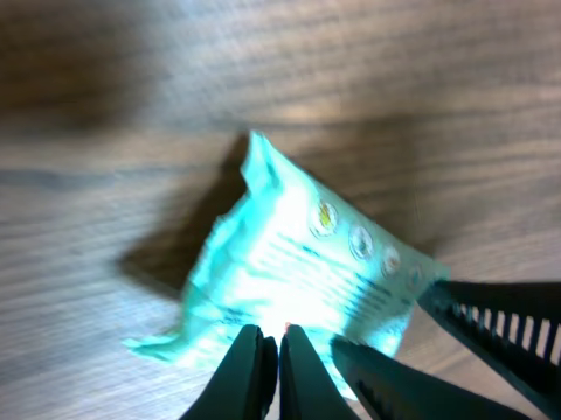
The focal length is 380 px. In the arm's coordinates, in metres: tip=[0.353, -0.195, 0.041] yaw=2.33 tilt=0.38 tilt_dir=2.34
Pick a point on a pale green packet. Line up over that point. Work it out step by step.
Pale green packet: pixel (304, 266)
Where the gripper would land: (232, 288)
Gap right in the image ≈ 0.024 m
Gap up in the image ≈ 0.002 m
Image right, in the arm's axes = (cos(yaw), sin(yaw)) = (cos(2.33), sin(2.33)) = (-0.688, 0.725)
Image up, in the arm's axes = (-sin(yaw), cos(yaw)) = (-0.725, -0.688)
Move = gap right × image right + gap up × image up = 0.024 × (-0.688, 0.725) + 0.002 × (-0.725, -0.688) = (-0.018, 0.016) m
Goal = tip + move = (0.353, -0.195) + (-0.018, 0.016) = (0.335, -0.179) m
Distance to move = √((-0.018)² + 0.016²) = 0.024 m
Lined up before moving (within 0.02 m)? 0.024 ≥ 0.02, so no
